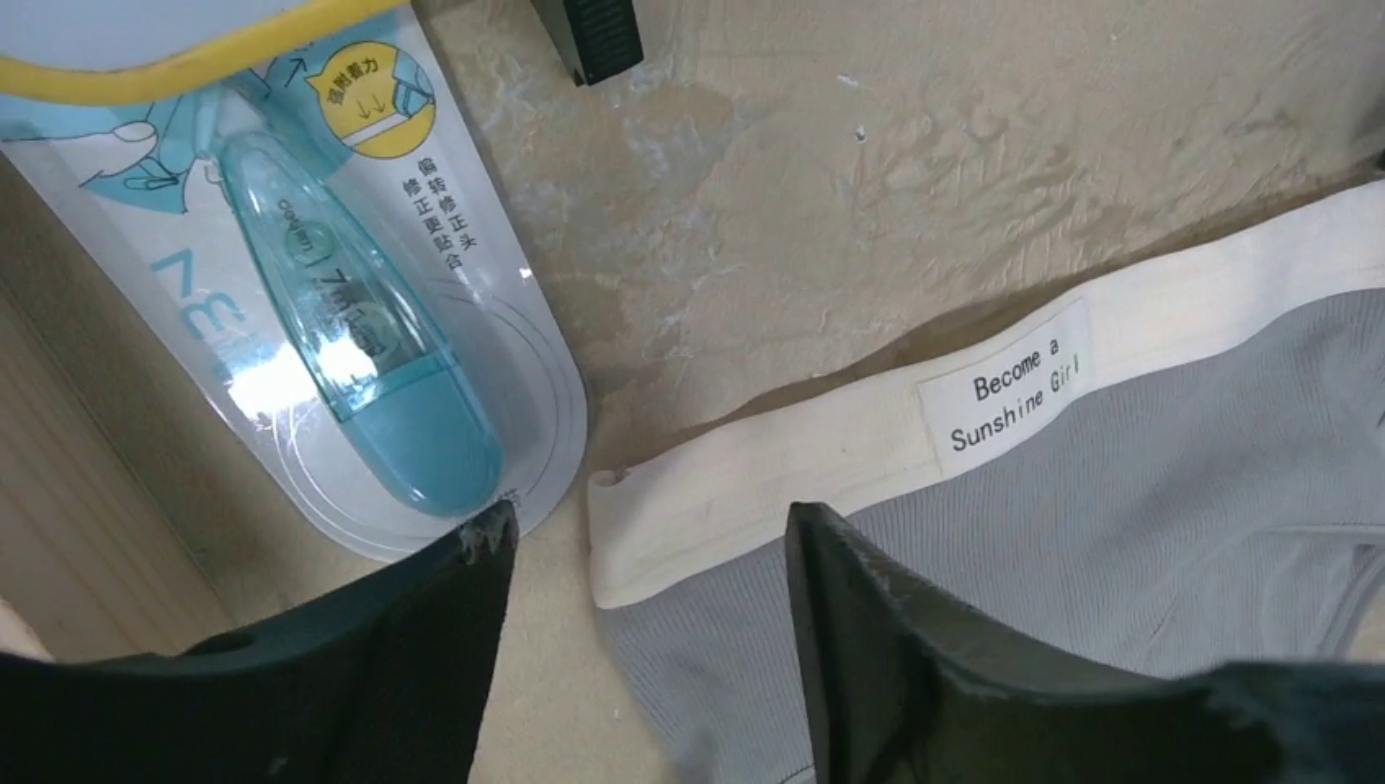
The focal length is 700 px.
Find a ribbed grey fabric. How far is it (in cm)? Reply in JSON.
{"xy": [1166, 538], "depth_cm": 24.6}
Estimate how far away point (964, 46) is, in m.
0.179
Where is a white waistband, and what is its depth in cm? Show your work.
Position in the image: (910, 425)
Opposite edges: (971, 347), (1011, 449)
Apparent span = √((1011 - 971)² + (449 - 347)²) = 110 px
Real span ≈ 3.3 cm
Depth = focal length × real span / apparent span = 700 × 3.3 / 110 = 21.0 cm
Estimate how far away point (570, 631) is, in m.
0.188
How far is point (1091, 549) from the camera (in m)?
0.236
